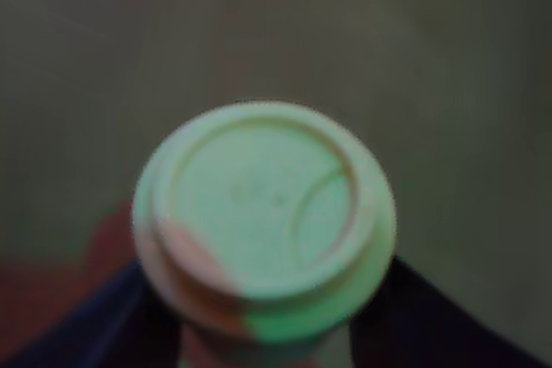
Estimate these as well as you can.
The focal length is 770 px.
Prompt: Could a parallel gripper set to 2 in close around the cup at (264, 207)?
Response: Yes.

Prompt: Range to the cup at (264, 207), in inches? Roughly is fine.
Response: Approx. 4 in.

